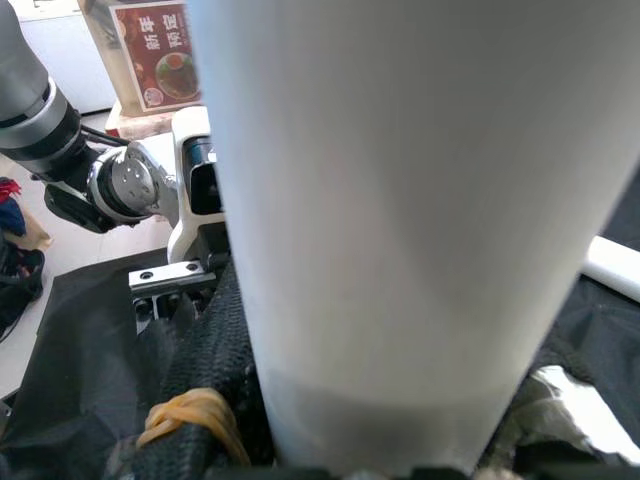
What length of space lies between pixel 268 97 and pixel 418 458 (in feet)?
0.209

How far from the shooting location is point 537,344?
2.51 inches

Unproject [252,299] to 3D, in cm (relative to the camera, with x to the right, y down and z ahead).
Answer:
(-1.0, 1.0, 6.1)

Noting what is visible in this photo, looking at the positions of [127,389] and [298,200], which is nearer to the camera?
[298,200]

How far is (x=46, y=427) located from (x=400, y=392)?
0.338m

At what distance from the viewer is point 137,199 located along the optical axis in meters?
0.308

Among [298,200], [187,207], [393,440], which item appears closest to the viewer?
[298,200]

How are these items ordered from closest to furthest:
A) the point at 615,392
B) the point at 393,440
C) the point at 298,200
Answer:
the point at 298,200
the point at 393,440
the point at 615,392

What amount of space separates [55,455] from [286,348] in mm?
307

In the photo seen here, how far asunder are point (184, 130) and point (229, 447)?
13.6 centimetres

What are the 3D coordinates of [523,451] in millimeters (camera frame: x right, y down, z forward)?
(37, 39, 73)

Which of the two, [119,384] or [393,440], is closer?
[393,440]

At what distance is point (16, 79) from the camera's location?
0.285 metres

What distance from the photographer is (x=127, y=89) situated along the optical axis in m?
0.761

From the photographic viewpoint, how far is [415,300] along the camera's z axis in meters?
0.050

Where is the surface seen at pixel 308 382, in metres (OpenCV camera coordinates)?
(-0.002, 0.023, 0.063)

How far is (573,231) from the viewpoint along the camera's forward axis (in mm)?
47

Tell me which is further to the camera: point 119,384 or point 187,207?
point 119,384

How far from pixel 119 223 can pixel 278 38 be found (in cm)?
36.8

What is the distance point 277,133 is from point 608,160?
0.035 meters

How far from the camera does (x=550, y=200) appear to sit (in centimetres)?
4.3

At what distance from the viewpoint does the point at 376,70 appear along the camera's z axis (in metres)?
0.037

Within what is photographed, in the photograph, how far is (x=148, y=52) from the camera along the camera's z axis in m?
0.730
